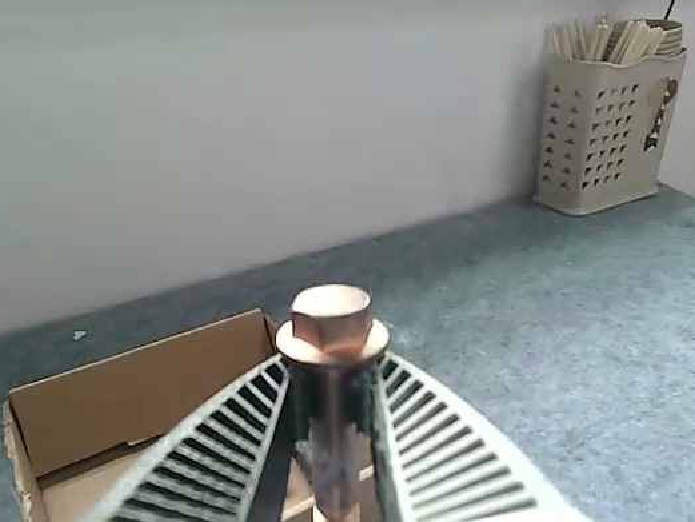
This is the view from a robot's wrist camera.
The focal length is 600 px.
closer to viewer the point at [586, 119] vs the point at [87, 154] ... The point at [87, 154].
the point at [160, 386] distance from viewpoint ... 353mm.
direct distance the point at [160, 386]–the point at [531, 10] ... 478mm.
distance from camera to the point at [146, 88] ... 439mm.
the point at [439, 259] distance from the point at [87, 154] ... 309mm.
